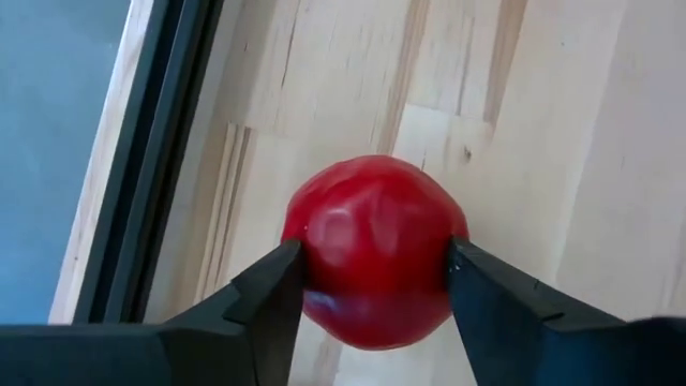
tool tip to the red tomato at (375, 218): 16 mm
